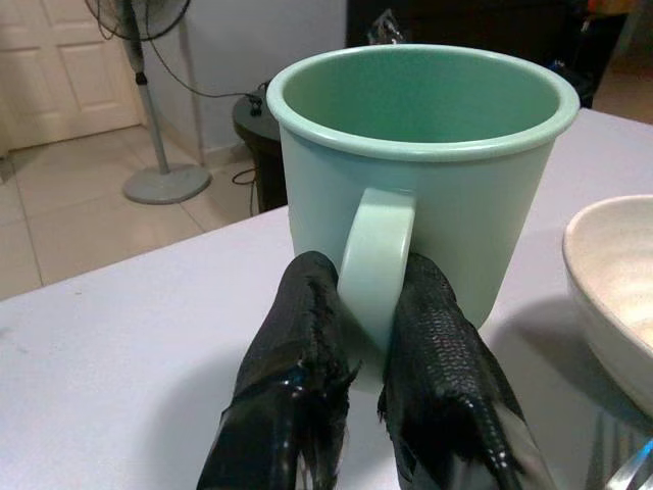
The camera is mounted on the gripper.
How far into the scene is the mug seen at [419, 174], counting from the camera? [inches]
3.2 in
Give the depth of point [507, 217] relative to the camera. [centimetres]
9.9 cm
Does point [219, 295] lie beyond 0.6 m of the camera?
no
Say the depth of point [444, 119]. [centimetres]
14.9 cm
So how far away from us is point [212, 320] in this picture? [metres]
0.226 m
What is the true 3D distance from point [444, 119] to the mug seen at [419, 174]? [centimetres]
7.9 cm
